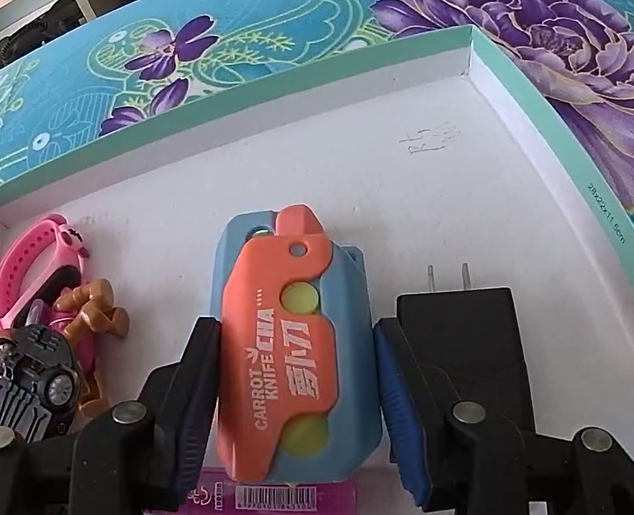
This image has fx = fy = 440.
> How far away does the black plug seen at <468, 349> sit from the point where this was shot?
12.4 cm
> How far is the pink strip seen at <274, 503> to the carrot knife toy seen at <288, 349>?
5.8 cm
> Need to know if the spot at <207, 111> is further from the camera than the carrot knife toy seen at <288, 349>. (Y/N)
Y
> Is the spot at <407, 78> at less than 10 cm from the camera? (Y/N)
N
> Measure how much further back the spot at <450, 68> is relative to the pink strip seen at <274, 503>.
8.1 cm
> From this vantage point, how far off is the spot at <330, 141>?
20.3 cm
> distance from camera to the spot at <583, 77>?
19.7 cm
